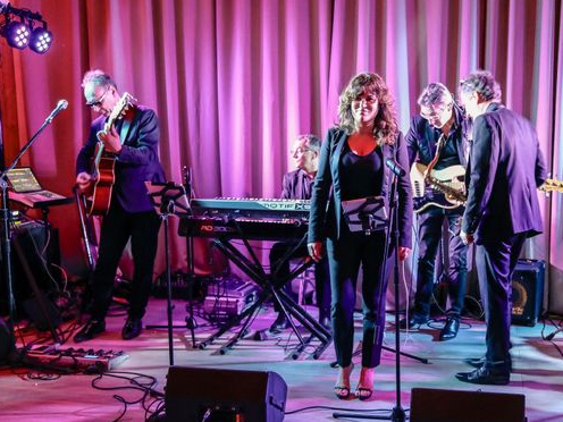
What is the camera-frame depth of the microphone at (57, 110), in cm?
368.1
